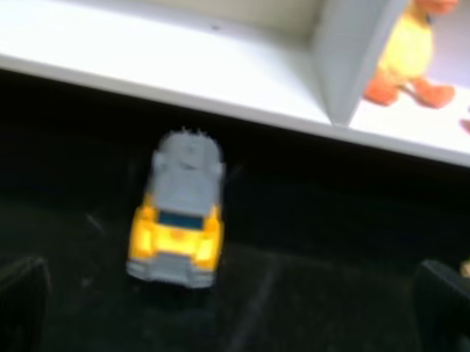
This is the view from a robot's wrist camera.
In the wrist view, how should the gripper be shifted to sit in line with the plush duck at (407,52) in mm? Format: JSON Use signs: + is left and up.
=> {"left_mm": -167, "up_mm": 16}
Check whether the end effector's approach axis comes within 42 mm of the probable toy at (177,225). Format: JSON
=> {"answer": false}
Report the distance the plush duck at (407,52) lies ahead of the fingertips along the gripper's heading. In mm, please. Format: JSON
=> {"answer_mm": 301}
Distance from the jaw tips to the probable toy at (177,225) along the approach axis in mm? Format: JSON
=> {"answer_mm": 131}
